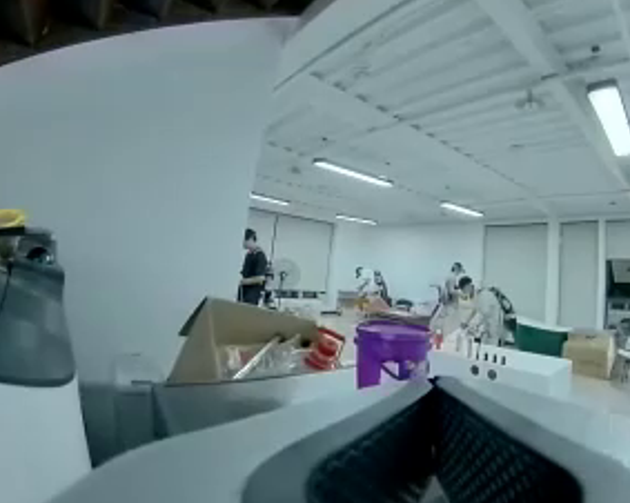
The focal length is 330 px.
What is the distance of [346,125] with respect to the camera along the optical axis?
3.394m

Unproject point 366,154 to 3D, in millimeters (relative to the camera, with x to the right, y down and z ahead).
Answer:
(602, -1216, 4112)

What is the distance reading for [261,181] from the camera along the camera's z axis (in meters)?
5.070

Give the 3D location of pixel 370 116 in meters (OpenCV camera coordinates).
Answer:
(0.482, -1.291, 3.058)

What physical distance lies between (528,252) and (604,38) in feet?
12.670

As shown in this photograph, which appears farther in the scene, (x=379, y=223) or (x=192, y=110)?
(x=379, y=223)

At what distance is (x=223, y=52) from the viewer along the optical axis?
1652mm

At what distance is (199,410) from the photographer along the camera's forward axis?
69.8 centimetres

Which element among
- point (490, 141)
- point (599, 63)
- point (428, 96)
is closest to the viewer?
point (599, 63)

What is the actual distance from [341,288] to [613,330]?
4584 mm

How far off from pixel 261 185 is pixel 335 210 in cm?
115.0

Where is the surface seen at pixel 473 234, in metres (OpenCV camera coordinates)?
(2.406, -0.230, 4.792)

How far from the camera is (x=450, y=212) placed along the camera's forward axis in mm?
4874

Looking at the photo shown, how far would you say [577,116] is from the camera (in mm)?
1874

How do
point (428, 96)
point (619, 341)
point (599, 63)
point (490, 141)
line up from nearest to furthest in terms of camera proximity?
point (599, 63) < point (428, 96) < point (490, 141) < point (619, 341)

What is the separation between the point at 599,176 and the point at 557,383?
2755 mm

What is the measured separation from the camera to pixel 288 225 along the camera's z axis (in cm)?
551.9

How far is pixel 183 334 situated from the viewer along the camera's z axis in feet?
4.668

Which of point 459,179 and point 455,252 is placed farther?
point 455,252

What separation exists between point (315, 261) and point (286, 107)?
293.4 cm

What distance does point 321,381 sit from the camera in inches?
36.24

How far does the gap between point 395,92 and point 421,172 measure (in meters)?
1.901

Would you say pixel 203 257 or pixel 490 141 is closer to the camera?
pixel 203 257
